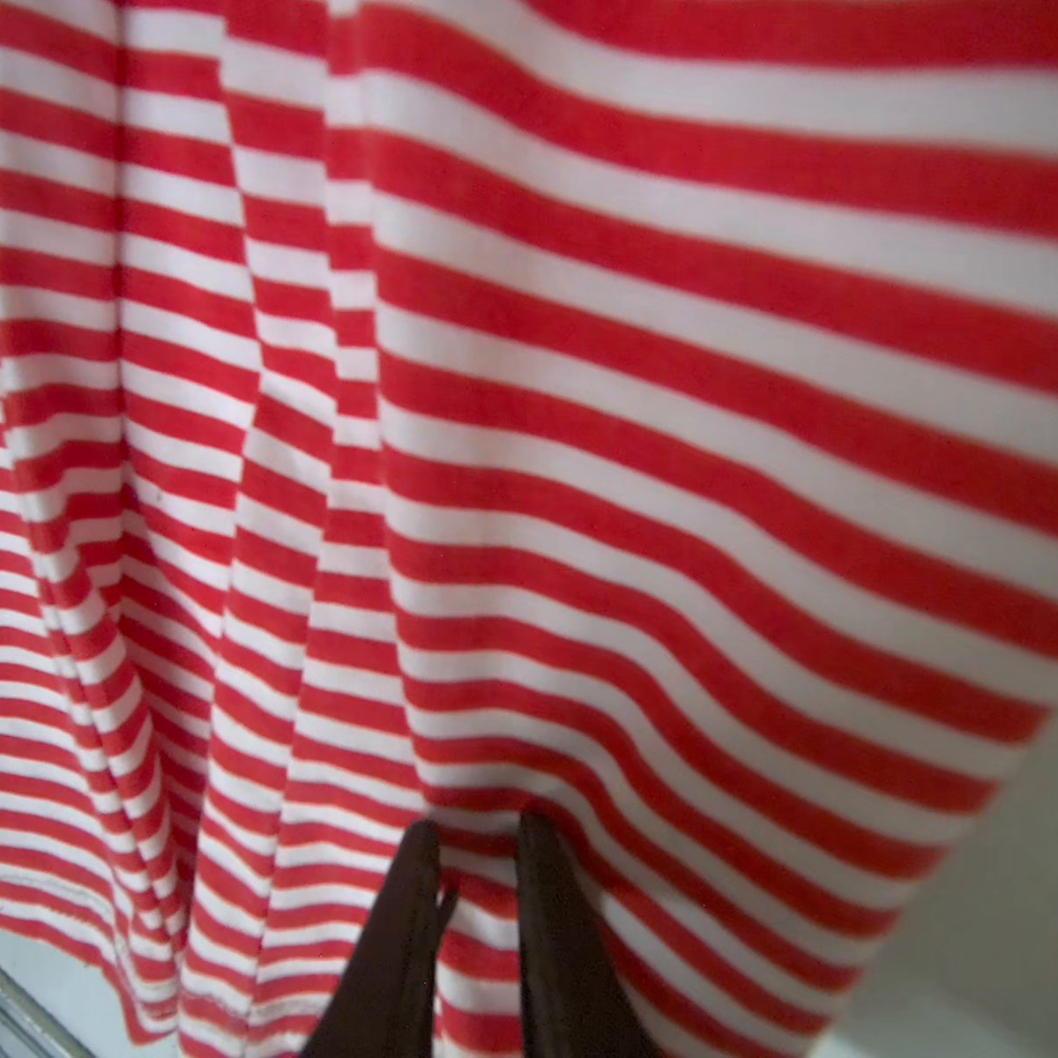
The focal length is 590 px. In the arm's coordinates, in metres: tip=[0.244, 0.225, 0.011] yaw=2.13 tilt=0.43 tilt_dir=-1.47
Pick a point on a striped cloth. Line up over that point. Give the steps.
Striped cloth: pixel (577, 409)
Where the gripper would land: (468, 852)
Error right in the image ≈ 0.014 m
Error up in the image ≈ 0.066 m
Image right, in the arm's axes = (cos(yaw), sin(yaw)) = (cos(2.13), sin(2.13)) = (-0.531, 0.848)
Image up, in the arm's axes = (-sin(yaw), cos(yaw)) = (-0.848, -0.531)
Move = error right · image right + error up · image up = 0.014 · (-0.531, 0.848) + 0.066 · (-0.848, -0.531) = (-0.063, -0.023) m
New position = tip + move = (0.244, 0.225) + (-0.063, -0.023) = (0.181, 0.202) m
Distance to move = √((-0.063)² + (-0.023)²) = 0.067 m
Already lined up (within 0.02 m)? 0.067 ≥ 0.02, so no
